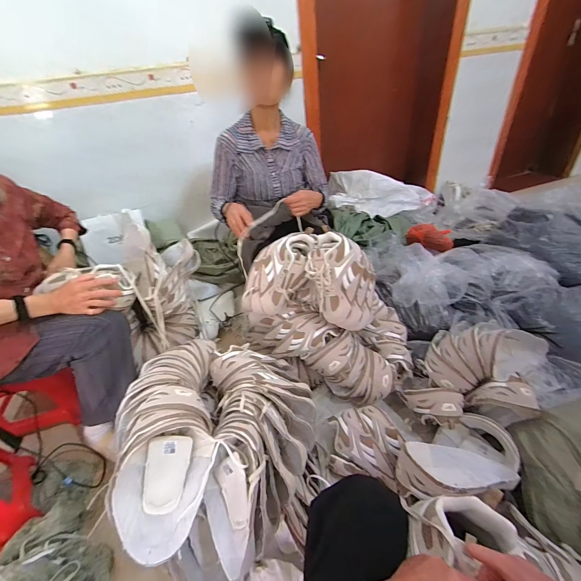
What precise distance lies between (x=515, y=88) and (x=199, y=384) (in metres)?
2.44

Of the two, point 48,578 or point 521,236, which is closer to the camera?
point 48,578

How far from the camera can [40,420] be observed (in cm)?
98.6

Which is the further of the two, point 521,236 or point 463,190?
point 463,190

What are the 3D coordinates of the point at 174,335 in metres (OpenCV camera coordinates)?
(-0.390, 0.151, 0.963)

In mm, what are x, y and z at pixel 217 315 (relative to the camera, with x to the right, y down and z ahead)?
(-332, 115, 1302)

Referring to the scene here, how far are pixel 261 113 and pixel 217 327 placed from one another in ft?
2.81

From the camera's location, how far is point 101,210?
1.44 meters

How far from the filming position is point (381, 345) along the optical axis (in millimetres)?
953

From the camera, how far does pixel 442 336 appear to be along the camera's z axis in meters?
0.93

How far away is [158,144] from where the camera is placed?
1.39 meters

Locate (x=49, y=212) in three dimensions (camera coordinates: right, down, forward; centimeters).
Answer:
(-84.3, -27.4, 100.1)

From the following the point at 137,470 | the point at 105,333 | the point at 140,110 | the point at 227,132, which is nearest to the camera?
the point at 137,470

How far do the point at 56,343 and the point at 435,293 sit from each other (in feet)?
4.03

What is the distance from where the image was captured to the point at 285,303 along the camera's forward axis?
0.88 metres

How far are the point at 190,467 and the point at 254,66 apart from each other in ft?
3.54

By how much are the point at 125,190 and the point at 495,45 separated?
7.614 ft

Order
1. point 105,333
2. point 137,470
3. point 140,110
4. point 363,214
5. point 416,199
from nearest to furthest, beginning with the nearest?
point 137,470, point 105,333, point 140,110, point 363,214, point 416,199

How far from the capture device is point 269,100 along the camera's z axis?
90.6 cm

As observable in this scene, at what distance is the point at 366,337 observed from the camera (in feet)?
3.21

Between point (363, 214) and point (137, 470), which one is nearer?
point (137, 470)

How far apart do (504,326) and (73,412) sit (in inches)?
61.49

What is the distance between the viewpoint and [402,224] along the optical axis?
167.5 centimetres
